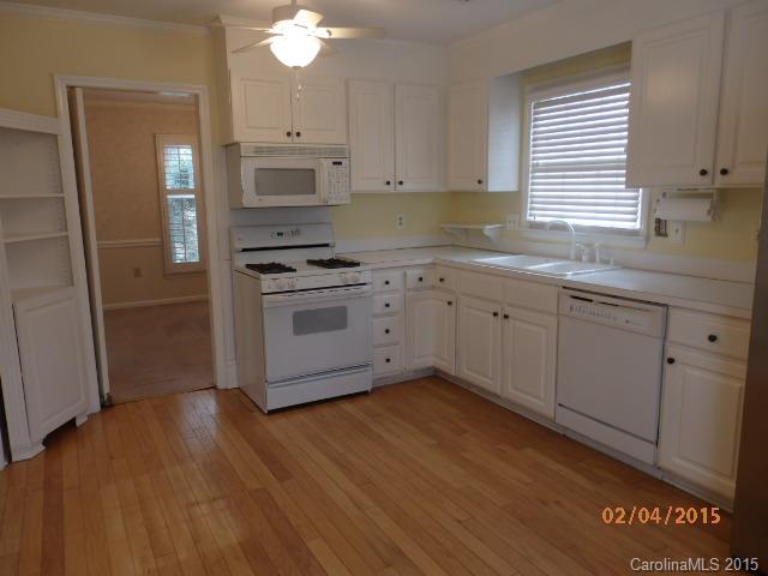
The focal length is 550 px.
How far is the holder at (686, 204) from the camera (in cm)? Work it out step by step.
Edges: (655, 205), (716, 206)
True size ≈ 31.5 cm
Apparent size = √((716 − 655)² + (206 − 205)²) = 61 px
Distance from the camera = focal length × true size ÷ apparent size = 550 × 31.5 ÷ 61 = 284.0 cm
